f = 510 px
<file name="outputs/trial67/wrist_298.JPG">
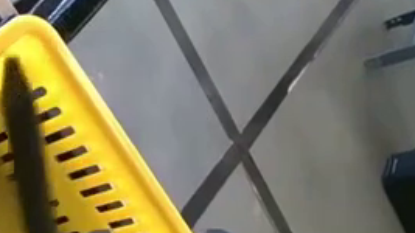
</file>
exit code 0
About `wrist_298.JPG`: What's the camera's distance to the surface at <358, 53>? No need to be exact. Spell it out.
three hundred five centimetres

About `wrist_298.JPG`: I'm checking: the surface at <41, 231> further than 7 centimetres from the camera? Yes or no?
yes

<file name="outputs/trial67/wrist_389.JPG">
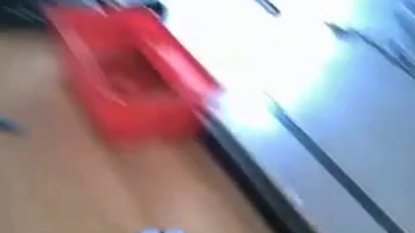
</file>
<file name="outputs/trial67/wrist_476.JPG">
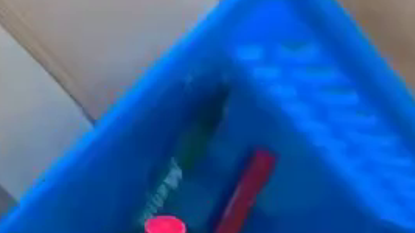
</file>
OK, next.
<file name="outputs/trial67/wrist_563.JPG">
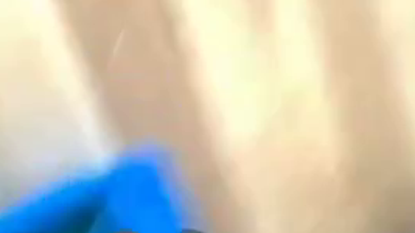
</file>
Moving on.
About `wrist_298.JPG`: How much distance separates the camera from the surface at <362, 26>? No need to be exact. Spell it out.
three hundred seventeen centimetres

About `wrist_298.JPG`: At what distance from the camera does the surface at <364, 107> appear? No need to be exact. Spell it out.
two hundred ninety-six centimetres

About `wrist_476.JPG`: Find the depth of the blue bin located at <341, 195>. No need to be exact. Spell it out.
seventeen centimetres

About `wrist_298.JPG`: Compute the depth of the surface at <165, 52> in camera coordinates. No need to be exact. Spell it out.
one hundred sixty-seven centimetres

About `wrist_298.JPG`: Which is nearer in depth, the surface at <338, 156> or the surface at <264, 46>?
the surface at <264, 46>

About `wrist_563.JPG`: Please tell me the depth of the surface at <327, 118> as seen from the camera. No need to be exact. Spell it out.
twenty-three centimetres

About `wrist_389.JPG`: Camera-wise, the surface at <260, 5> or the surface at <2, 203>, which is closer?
the surface at <2, 203>

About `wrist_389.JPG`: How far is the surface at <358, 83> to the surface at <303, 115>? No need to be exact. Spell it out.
fifty-seven centimetres

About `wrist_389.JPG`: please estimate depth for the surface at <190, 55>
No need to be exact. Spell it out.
forty-nine centimetres

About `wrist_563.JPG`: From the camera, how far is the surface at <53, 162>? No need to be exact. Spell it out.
nineteen centimetres

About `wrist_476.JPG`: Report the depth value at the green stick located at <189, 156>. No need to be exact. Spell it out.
sixteen centimetres

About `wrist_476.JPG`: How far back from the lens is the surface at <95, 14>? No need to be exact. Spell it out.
fourteen centimetres

